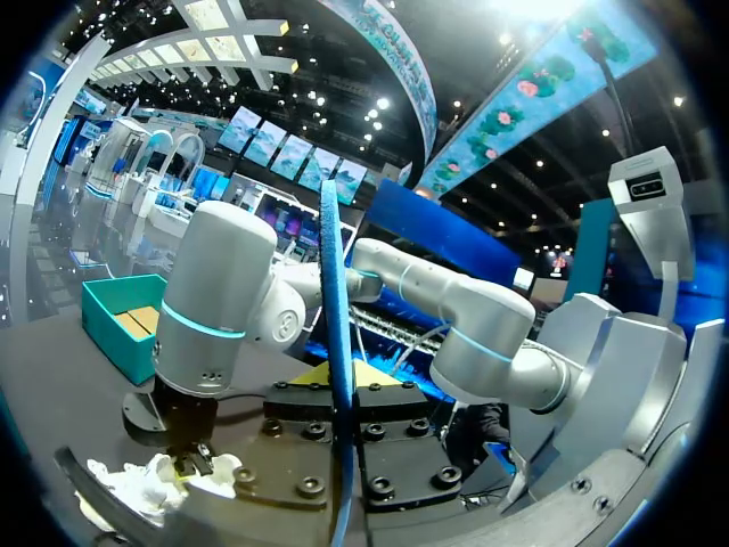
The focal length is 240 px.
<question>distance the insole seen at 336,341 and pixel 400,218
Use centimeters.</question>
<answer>233.0 cm</answer>
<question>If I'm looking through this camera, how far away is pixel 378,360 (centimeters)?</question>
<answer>232.8 cm</answer>
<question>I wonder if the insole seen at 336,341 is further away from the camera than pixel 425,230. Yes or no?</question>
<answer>no</answer>
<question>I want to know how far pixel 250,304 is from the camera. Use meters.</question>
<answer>0.214 m</answer>
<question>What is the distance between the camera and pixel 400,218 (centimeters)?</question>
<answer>230.2 cm</answer>
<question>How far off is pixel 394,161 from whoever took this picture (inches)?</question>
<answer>247.5 in</answer>
